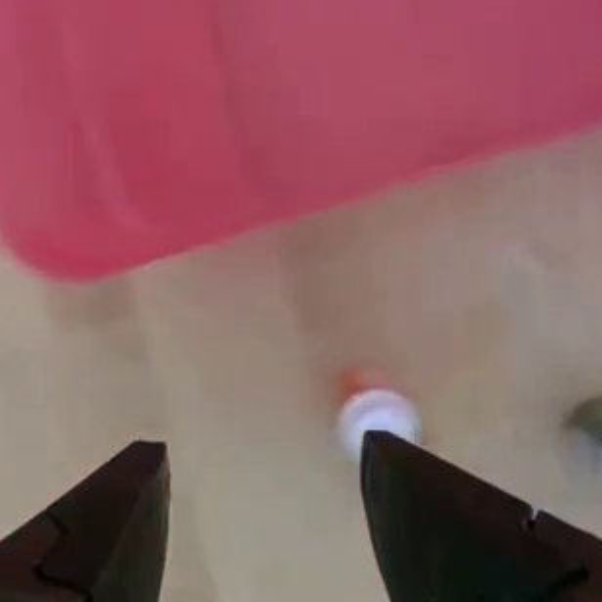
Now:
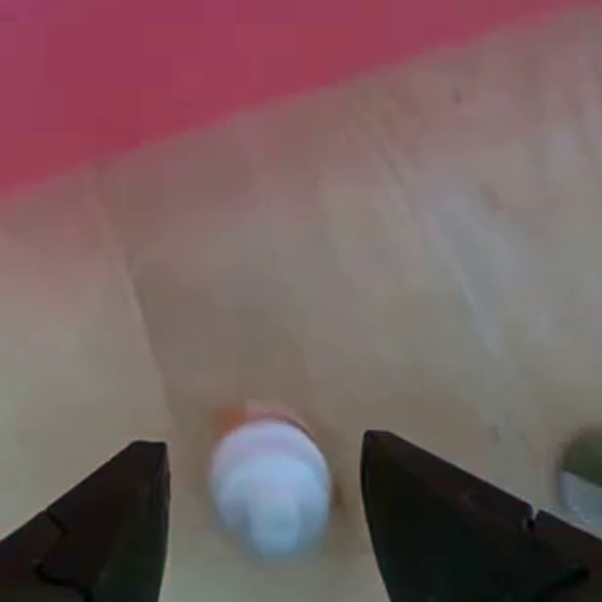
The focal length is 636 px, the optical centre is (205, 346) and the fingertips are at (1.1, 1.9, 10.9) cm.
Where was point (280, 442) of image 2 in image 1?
[387, 403]
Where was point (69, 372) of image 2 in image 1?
[247, 347]
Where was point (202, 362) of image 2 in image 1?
[333, 345]
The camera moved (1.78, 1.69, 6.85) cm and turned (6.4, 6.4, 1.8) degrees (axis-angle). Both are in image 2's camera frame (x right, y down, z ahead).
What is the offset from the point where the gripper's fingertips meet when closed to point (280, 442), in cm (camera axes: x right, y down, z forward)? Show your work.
In image 1: (387, 403)
Lens distortion: small
With the camera's turn undone = (387, 403) rotated by (-6.4, -6.4, -1.8) degrees = (317, 469)
Disparity in x = 317 − 280 = 37 px
Pixels from centre = 317 − 205 = 112 px
Depth = (focal length × move right − pixels from centre × move ahead) ÷ disparity = (636 × 1.78 − 112 × 6.85) ÷ 37 = (1132.08 − 767.2) ÷ 37 = 364.88 ÷ 37 = 9.9 cm
Right of the camera = (x − centre x) × depth ÷ focal length = (280 − 205) × 9.9 ÷ 636 = 1.2 cm
Down from the camera = (y − centre y) × depth ÷ focal length = (442 − 346) × 9.9 ÷ 636 = 1.5 cm
Offset = (right, down, depth) − fingertips = (1.2, 1.5, 9.9) − (1.1, 1.9, 10.9) = (0.1, -0.4, -1.0) cm
Would the fingertips close on that exact spot? yes
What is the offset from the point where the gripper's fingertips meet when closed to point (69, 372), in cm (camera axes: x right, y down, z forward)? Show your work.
In image 1: (247, 347)
Lens distortion: small
With the camera's turn undone = (247, 347) rotated by (-6.4, -6.4, -1.8) degrees = (177, 418)
Disparity in x = 177 − 69 = 108 px
Pixels from centre = 177 − 205 = -28 px
Depth = (focal length × move right − pixels from centre × move ahead) ÷ disparity = (636 × 1.78 − (-28) × 6.85) ÷ 108 = (1132.08 − (-191.8)) ÷ 108 = 1323.88 ÷ 108 = 12.3 cm
Right of the camera = (x − centre x) × depth ÷ focal length = (69 − 205) × 12.3 ÷ 636 = -2.6 cm
Down from the camera = (y − centre y) × depth ÷ focal length = (372 − 346) × 12.3 ÷ 636 = 0.5 cm
Offset = (right, down, depth) − fingertips = (-2.6, 0.5, 12.3) − (1.1, 1.9, 10.9) = (-3.7, -1.4, 1.4) cm
Would the fingertips close on that exact spot? no
